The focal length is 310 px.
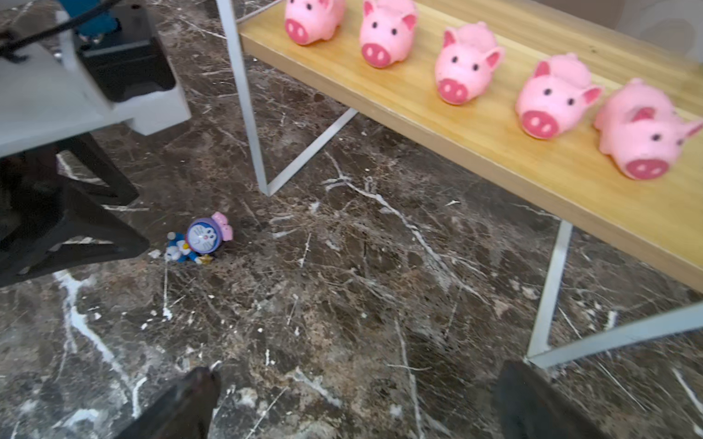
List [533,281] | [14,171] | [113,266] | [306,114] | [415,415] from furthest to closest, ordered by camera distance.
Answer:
[306,114]
[533,281]
[113,266]
[415,415]
[14,171]

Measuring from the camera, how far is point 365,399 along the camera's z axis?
0.238 m

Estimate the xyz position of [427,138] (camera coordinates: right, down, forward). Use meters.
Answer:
(0.041, -0.041, 0.161)

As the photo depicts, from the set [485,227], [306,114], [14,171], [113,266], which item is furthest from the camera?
[306,114]

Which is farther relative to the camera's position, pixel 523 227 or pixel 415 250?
pixel 523 227

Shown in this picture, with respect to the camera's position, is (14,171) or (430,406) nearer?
(14,171)

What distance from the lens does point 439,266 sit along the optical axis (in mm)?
298

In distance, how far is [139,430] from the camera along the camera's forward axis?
0.070 meters

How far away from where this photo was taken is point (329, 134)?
0.377 m

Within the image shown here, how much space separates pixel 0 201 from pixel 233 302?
0.160 metres

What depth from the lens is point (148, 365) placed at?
0.785 feet

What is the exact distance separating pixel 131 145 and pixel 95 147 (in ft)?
0.551

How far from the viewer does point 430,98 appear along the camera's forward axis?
17.0cm

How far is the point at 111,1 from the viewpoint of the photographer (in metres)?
0.126

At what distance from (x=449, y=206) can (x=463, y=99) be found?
18.7 cm

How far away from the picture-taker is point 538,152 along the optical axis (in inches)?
6.07

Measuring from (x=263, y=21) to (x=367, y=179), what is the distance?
18.4cm

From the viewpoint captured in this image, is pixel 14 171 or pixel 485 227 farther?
pixel 485 227

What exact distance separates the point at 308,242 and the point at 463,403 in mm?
180

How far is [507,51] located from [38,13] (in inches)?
26.35

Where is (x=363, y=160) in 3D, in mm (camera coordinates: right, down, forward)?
(14, -67, 362)

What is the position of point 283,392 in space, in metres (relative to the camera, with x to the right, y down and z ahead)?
(-0.050, 0.119, 0.237)

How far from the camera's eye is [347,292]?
279 mm
